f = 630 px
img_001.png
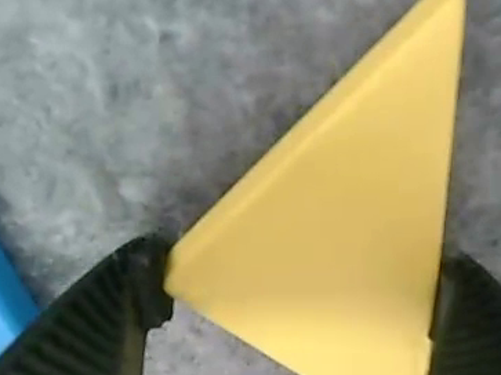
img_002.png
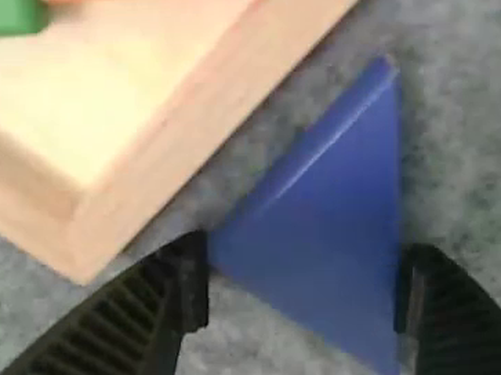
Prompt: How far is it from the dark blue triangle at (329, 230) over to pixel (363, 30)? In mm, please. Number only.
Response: 33

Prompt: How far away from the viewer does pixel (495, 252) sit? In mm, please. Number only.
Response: 119

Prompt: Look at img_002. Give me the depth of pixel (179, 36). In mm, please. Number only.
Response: 96

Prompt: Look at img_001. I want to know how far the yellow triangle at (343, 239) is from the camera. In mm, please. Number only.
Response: 107

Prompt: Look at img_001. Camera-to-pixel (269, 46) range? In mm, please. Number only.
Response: 97

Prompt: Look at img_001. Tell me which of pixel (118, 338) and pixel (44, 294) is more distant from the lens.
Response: pixel (44, 294)

